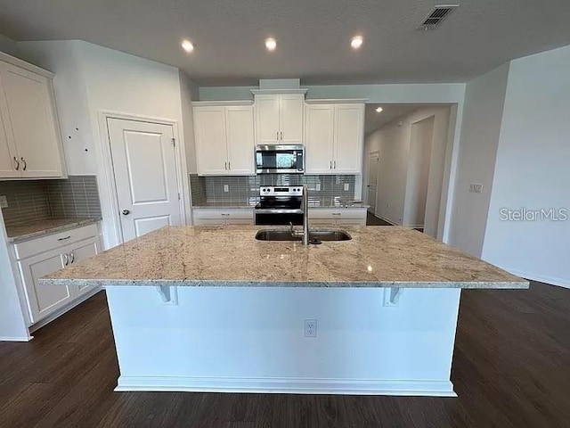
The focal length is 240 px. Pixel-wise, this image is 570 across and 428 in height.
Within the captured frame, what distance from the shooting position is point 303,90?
3.63 meters

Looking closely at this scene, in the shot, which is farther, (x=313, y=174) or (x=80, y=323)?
(x=313, y=174)

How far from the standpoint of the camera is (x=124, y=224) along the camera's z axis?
10.0 feet

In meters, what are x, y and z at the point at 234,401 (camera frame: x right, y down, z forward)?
(-0.33, 1.22, 1.56)

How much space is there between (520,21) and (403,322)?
300 centimetres

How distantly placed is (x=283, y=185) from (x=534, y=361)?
3.48 m

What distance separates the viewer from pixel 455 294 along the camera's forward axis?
150cm

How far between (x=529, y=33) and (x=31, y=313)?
5566mm

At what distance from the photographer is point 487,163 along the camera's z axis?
345cm

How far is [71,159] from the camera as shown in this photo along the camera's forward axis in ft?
9.25

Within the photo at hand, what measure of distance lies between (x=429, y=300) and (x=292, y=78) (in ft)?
11.6

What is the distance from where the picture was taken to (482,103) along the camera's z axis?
11.7ft

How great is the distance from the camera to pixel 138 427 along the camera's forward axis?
1.41m

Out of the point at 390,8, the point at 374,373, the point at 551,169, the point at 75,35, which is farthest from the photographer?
the point at 551,169

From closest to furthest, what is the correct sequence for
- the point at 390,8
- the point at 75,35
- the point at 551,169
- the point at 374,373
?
the point at 374,373 → the point at 390,8 → the point at 75,35 → the point at 551,169

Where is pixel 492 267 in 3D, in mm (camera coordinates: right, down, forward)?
(1128, 287, 1307)

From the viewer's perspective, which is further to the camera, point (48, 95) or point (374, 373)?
point (48, 95)

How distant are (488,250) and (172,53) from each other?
196 inches

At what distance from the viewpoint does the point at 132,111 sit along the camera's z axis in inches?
119

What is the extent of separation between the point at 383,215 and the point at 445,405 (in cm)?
621

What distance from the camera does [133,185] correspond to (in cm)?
310

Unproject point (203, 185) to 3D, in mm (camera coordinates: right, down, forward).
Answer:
(-1427, -491, 4219)
